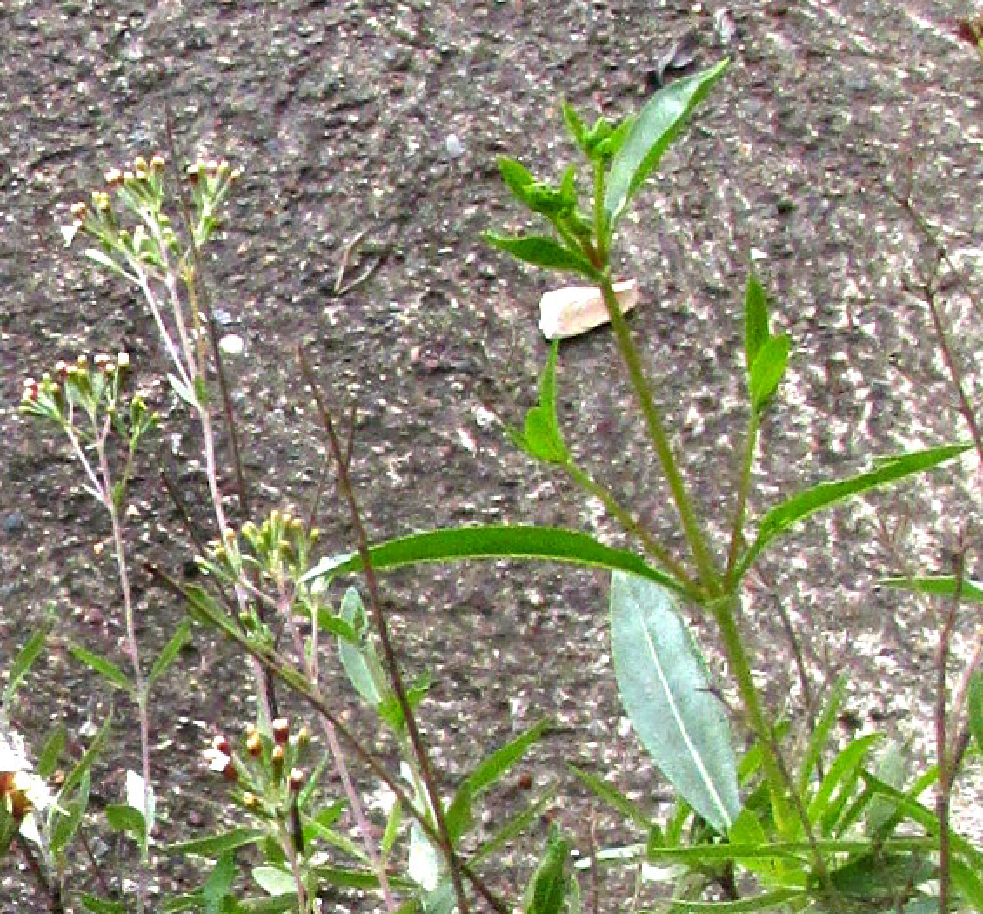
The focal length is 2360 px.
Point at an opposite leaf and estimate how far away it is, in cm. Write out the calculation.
Location: (674, 697)
Endpoints: (618, 571), (726, 829)
Size in pixels = √((726 − 618)² + (829 − 571)²) = 280 px
True size ≈ 5.6 cm
Depth = focal length × true size ÷ size in pixels = 2360 × 5.6 ÷ 280 = 47.2 cm
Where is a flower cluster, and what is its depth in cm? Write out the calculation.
Location: (148, 213)
Endpoints: (66, 242), (240, 174)
Size in pixels = √((240 − 66)² + (242 − 174)²) = 187 px
True size ≈ 4.5 cm
Depth = focal length × true size ÷ size in pixels = 2360 × 4.5 ÷ 187 = 56.8 cm
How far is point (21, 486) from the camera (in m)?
0.781
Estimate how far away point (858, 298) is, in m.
0.785
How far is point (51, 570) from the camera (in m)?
0.756
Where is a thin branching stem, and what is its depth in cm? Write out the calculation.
Location: (660, 443)
Endpoints: (601, 279), (715, 596)
Size in pixels = √((715 − 601)² + (596 − 279)²) = 337 px
True size ≈ 6.2 cm
Depth = focal length × true size ÷ size in pixels = 2360 × 6.2 ÷ 337 = 43.4 cm
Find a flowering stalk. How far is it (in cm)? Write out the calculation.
Location: (167, 270)
Endpoints: (136, 161), (267, 725)
Size in pixels = √((267 − 136)² + (725 − 161)²) = 579 px
True size ≈ 14.1 cm
Depth = focal length × true size ÷ size in pixels = 2360 × 14.1 ÷ 579 = 57.5 cm
